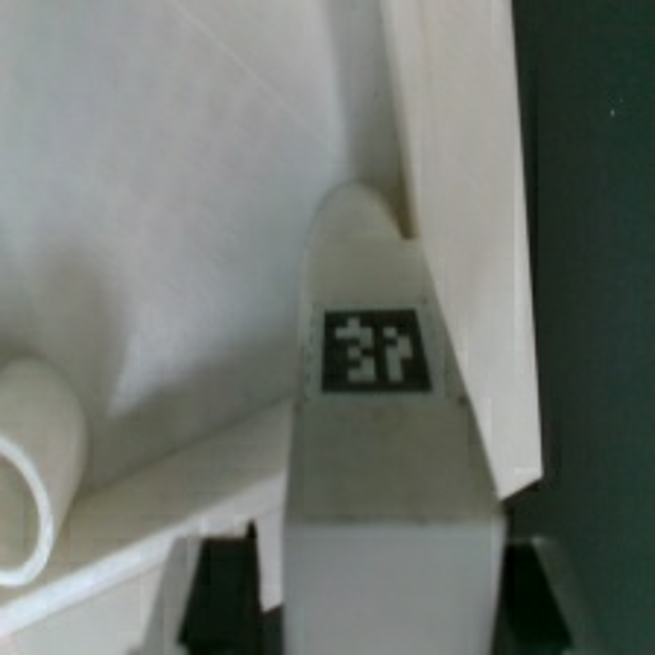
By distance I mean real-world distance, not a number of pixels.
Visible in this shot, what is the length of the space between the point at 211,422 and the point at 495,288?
0.315ft

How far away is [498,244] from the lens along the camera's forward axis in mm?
122

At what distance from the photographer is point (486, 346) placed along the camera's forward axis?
5.10 inches

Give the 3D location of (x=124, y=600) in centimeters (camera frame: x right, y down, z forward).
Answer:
(-6.7, 5.1, 14.9)

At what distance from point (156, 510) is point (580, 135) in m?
0.151

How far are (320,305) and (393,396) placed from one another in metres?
0.024

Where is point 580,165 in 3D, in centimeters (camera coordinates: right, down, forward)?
(7.9, -2.8, 14.8)

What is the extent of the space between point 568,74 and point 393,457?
112 millimetres

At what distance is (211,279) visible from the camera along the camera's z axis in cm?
14.9

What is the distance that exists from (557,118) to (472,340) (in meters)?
0.052

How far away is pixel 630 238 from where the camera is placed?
15.5 centimetres

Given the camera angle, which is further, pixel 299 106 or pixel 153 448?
pixel 153 448

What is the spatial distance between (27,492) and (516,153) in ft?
0.513

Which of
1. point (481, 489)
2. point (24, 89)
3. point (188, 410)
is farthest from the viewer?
point (188, 410)

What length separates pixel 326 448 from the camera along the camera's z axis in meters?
0.067

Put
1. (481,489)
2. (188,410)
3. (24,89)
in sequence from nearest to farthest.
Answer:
1. (481,489)
2. (24,89)
3. (188,410)

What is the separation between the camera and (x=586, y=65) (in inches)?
5.55

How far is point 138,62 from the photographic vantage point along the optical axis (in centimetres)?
13.2

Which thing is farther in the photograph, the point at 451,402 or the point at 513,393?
the point at 513,393

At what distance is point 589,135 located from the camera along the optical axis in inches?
5.75

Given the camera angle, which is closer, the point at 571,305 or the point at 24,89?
the point at 24,89

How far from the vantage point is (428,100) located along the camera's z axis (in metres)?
0.113

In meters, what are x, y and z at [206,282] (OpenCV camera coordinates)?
(-0.041, -0.007, 0.149)
